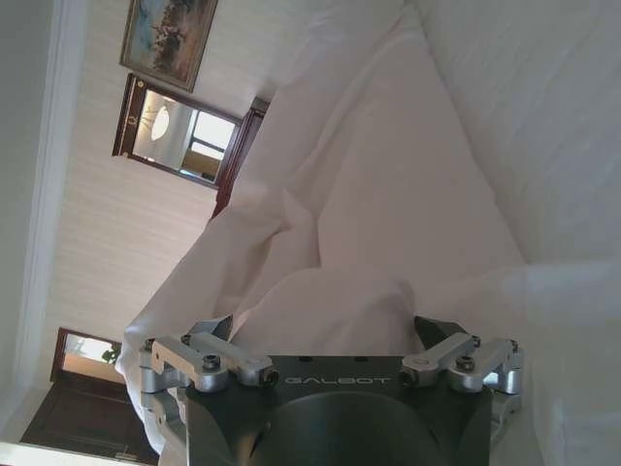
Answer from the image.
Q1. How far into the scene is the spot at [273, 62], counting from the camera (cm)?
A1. 313.2 centimetres

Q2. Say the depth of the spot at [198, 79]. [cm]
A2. 315.2 centimetres

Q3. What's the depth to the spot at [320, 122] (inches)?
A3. 23.3 inches

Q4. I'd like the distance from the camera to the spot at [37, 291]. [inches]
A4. 158.7 inches

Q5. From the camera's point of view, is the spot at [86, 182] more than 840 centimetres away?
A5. no

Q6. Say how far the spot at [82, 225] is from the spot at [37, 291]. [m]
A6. 1.027 metres

